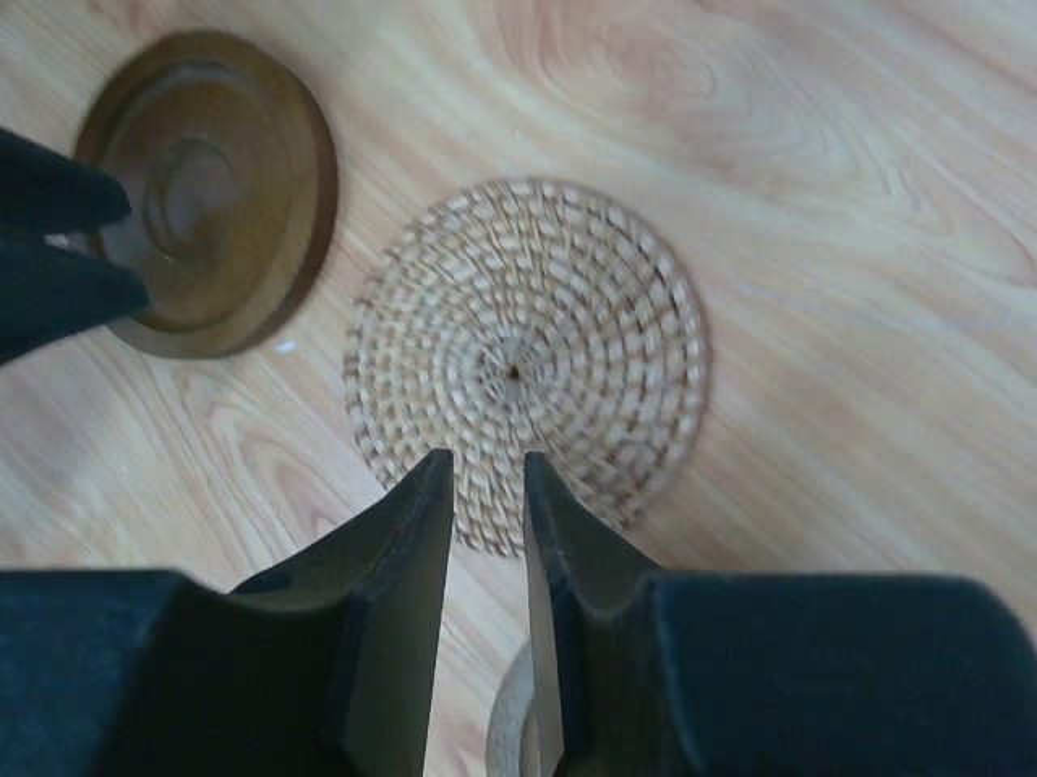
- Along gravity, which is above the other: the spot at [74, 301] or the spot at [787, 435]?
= spot at [74, 301]
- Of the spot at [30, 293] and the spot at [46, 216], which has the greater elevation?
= spot at [30, 293]
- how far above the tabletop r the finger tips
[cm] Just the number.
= 3.5
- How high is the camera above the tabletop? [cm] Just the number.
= 17.3
